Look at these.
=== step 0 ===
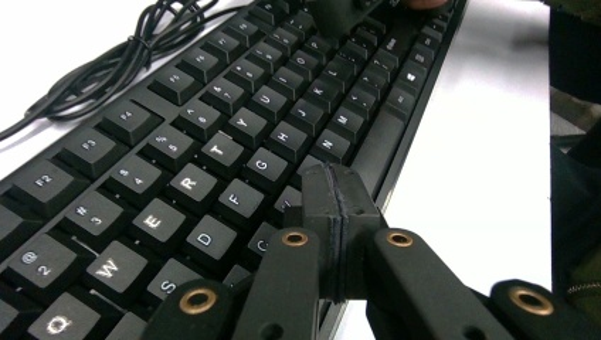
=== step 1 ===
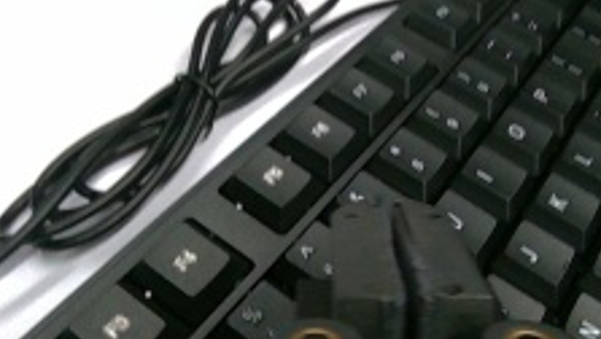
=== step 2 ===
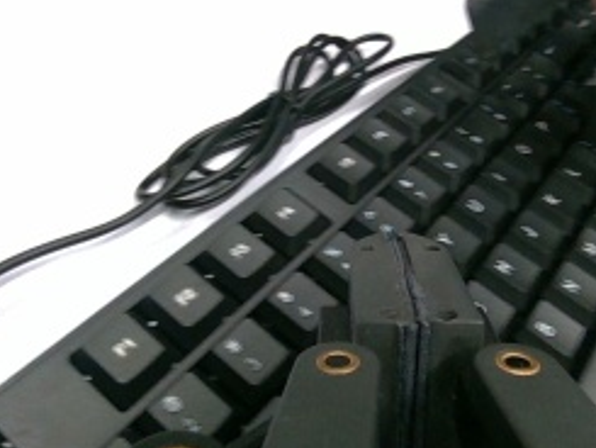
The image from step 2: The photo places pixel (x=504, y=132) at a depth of 0.19 m.
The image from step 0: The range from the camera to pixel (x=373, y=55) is 0.20 m.
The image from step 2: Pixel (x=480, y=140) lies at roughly 0.19 m from the camera.
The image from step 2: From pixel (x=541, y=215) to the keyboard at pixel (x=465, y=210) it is 0.03 m.
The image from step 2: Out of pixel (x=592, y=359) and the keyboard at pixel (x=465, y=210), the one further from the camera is the keyboard at pixel (x=465, y=210).
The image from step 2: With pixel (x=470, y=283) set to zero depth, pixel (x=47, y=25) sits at 0.09 m.
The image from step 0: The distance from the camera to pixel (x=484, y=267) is 0.15 m.
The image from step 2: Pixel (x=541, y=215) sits 0.17 m from the camera.
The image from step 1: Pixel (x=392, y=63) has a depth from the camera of 0.17 m.
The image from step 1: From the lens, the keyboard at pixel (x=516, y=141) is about 0.15 m away.
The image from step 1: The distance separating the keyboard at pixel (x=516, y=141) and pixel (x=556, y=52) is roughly 0.05 m.
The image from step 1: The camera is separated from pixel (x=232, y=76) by 0.17 m.
